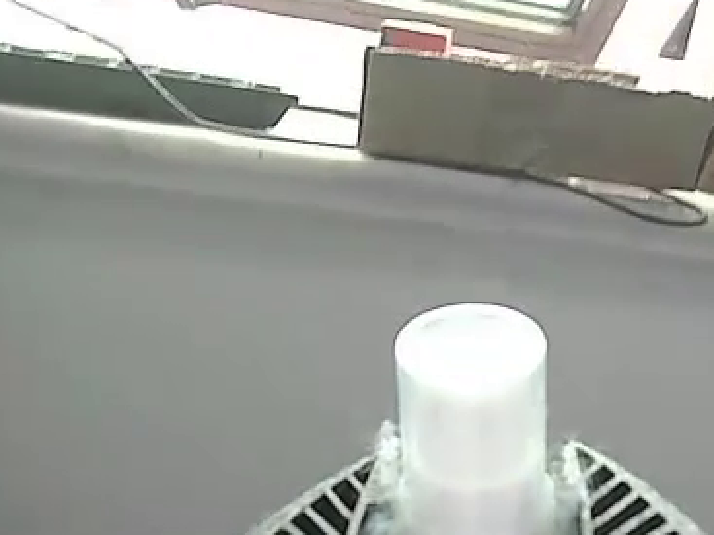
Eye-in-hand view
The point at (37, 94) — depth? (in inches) 17.9in.
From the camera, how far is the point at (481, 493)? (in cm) 11.3cm.
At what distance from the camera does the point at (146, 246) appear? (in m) 0.476m.
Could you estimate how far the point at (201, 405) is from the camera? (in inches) 19.8in.
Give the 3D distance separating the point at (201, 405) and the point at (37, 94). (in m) 0.181m.
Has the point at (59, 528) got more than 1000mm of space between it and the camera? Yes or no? No.
